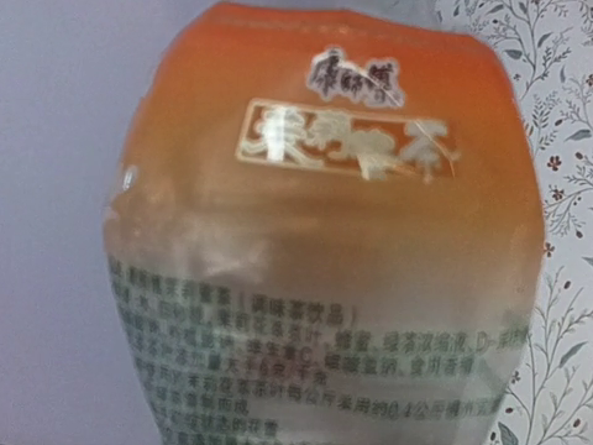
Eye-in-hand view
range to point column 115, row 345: 0.59 metres
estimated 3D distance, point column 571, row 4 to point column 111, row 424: 0.90 metres
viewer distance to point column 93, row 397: 0.57 metres
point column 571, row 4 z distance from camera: 0.39 metres
